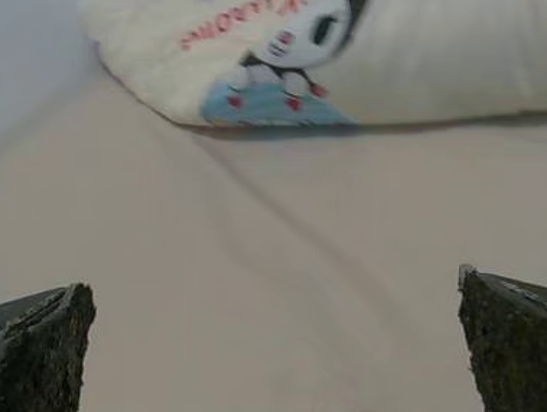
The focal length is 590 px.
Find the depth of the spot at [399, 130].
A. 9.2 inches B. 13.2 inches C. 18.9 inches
C.
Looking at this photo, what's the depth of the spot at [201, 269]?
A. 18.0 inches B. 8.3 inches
A.
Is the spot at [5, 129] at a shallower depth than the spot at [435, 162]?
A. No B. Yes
A.
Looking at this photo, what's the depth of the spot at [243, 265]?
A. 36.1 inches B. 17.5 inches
B.
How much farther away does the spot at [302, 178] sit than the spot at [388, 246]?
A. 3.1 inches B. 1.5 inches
A.
